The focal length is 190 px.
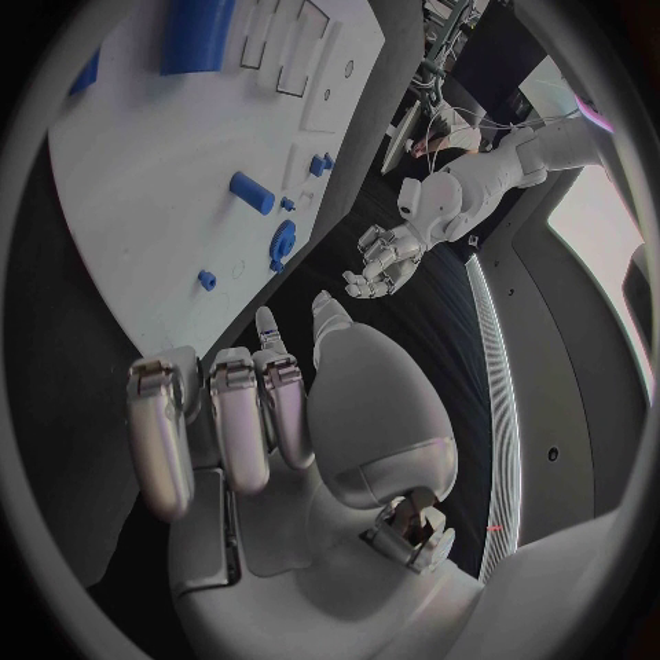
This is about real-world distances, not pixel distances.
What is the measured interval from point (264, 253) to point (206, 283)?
136 millimetres

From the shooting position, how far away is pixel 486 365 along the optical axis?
1507mm

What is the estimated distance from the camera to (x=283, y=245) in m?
0.279

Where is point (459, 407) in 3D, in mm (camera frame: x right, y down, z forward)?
(928, 430, 1030)

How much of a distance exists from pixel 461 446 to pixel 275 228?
1.330 m

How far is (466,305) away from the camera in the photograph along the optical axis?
1905 mm

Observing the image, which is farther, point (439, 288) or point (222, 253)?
point (439, 288)

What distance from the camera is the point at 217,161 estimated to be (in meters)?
0.100

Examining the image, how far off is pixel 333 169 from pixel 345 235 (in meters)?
0.924

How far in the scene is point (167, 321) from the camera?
12.8cm

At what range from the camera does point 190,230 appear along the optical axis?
110mm

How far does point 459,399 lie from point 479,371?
0.579m

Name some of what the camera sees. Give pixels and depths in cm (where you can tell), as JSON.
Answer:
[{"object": "blue peg", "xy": [252, 190], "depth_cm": 12.1}, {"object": "board", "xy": [151, 180]}]

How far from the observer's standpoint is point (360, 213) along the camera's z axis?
151.1 cm

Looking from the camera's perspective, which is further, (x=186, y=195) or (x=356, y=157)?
(x=356, y=157)

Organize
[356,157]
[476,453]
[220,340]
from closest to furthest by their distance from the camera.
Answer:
[220,340], [356,157], [476,453]

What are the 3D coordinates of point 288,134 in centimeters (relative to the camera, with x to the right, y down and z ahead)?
(-4.0, -16.8, 15.4)

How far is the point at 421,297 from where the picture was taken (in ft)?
4.593
